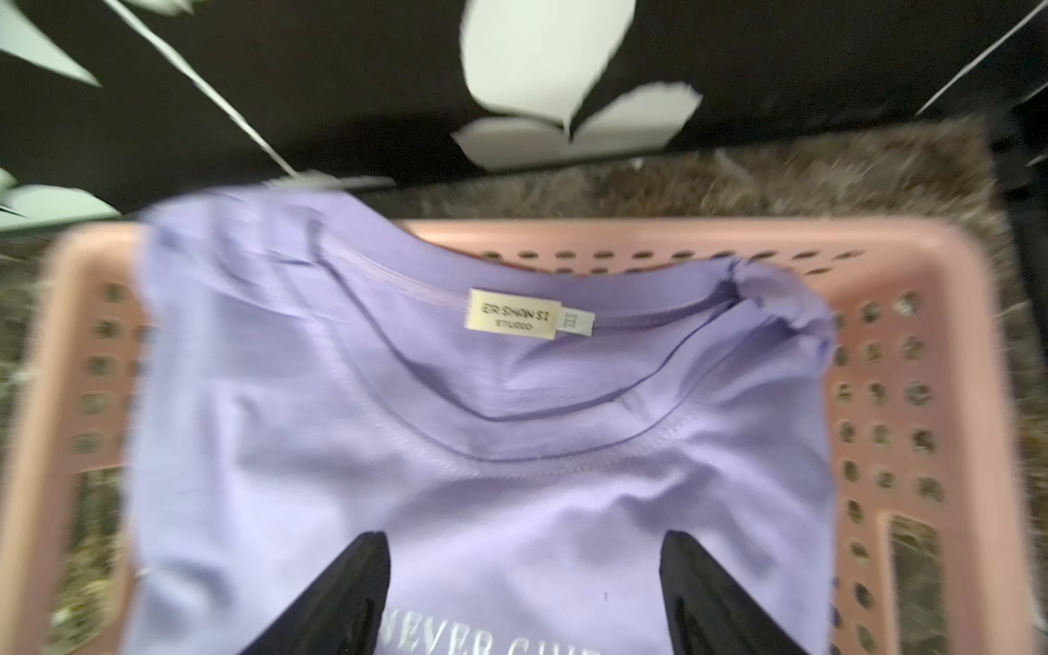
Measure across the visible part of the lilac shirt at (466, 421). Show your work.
Physical span ≈ 25.5 cm
Endpoints: (137, 421), (824, 421)
Span in the image = 824 - 137 = 687 px
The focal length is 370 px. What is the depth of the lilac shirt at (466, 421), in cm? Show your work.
Distance = focal length * physical span / span in the image = 370 * 25.5 / 687 = 13.7 cm
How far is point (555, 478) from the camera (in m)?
0.138
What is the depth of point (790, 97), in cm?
20.4
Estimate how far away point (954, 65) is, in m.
0.191
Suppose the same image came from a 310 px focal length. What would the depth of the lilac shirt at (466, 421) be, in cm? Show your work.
Distance = focal length * physical span / span in the image = 310 * 25.5 / 687 = 11.5 cm
